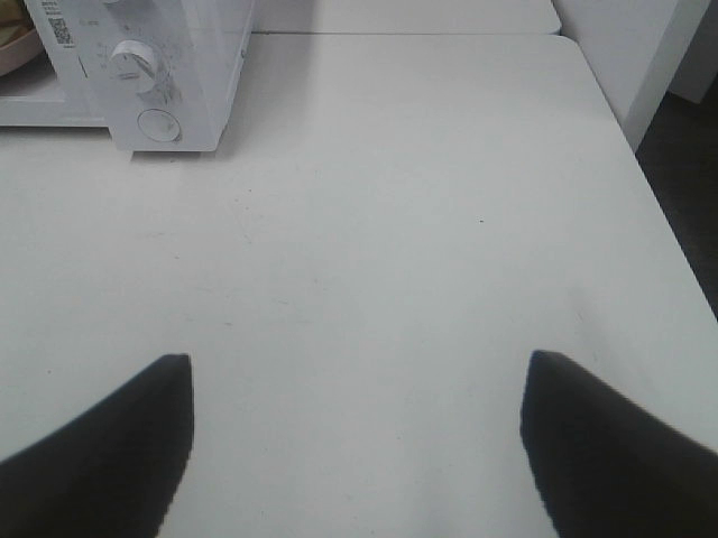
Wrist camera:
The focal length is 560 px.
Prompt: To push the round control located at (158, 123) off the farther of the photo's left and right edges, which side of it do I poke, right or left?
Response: Left

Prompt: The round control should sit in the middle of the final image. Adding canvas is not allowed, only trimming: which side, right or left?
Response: Right

